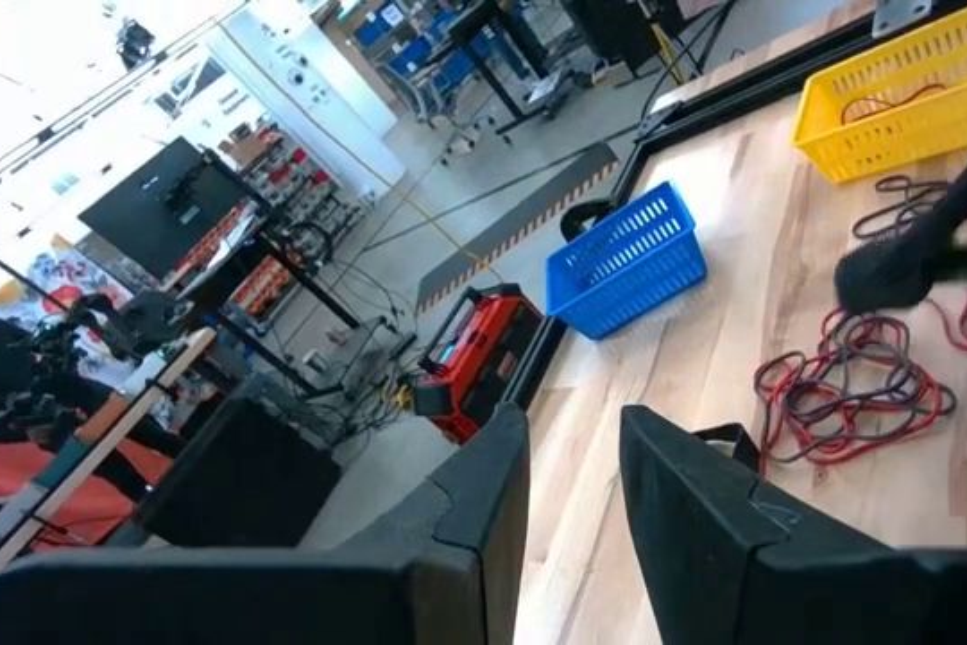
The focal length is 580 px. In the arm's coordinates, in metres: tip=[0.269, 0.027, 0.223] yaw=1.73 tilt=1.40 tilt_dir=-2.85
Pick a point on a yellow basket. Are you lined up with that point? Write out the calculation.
Yellow basket: pixel (881, 119)
Going straight down, the gripper lands: below the image
Gap right in the image ≈ 0.193 m
Gap up in the image ≈ 0.359 m
Image right, in the arm's axes = (cos(yaw), sin(yaw)) = (cos(1.73), sin(1.73)) = (-0.159, 0.987)
Image up, in the arm's axes = (-sin(yaw), cos(yaw)) = (-0.987, -0.159)
Move = gap right × image right + gap up × image up = 0.193 × (-0.159, 0.987) + 0.359 × (-0.987, -0.159) = (-0.385, 0.133) m
Target = tip + move = (0.269, 0.027) + (-0.385, 0.133) = (-0.116, 0.160) m
Distance to move = √((-0.385)² + 0.133²) = 0.407 m
Lined up (within 0.02 m)? 0.407 ≥ 0.02, so no
